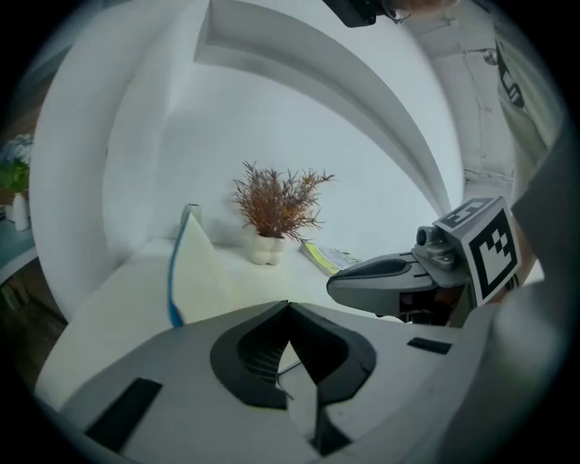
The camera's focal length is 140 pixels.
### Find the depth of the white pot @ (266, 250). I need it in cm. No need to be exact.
35 centimeters

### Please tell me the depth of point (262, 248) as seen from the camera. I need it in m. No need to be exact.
0.34 meters

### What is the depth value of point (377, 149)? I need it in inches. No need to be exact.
21 inches

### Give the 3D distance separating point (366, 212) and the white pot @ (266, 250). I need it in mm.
539 millimeters

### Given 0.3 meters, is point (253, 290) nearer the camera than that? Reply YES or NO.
YES

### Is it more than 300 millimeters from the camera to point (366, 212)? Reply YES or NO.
YES

